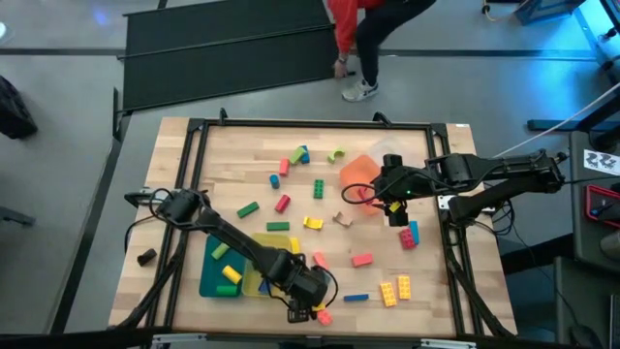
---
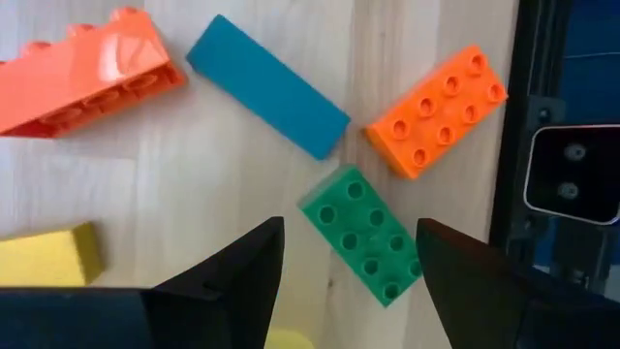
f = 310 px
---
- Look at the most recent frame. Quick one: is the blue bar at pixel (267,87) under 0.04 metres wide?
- Yes
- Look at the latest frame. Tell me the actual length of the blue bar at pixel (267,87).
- ~0.072 metres
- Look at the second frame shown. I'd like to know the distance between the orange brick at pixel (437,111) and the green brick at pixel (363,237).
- ~0.068 metres
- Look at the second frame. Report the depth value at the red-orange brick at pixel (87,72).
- ~0.105 metres
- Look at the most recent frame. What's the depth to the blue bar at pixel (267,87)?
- ~0.134 metres
